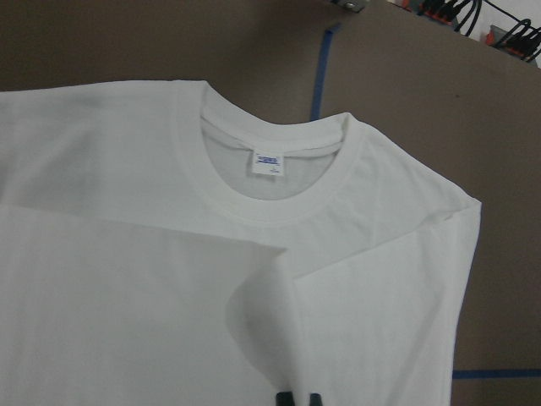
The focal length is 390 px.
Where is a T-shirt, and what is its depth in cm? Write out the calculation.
Location: (376, 232)
Opposite edges: (71, 86), (453, 345)
Apparent span = √((453 − 71)² + (345 − 86)²) = 462 px
Actual span ≈ 46.7 cm
Depth = focal length × actual span / apparent span = 390 × 46.7 / 462 = 39.4 cm
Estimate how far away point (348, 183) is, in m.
0.408
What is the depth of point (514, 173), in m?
0.509
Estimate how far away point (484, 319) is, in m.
0.473
